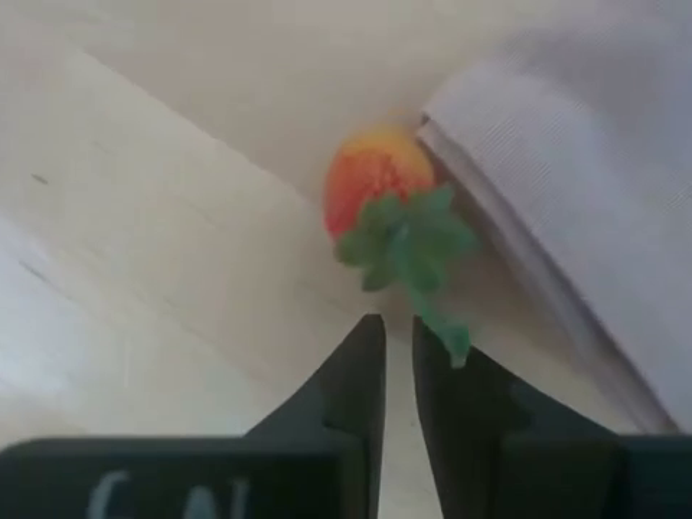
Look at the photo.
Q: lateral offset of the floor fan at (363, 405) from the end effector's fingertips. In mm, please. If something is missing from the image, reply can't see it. can't see it
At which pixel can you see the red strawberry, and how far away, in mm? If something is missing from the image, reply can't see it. (376, 170), 88 mm
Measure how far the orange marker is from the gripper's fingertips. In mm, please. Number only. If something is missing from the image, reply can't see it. can't see it
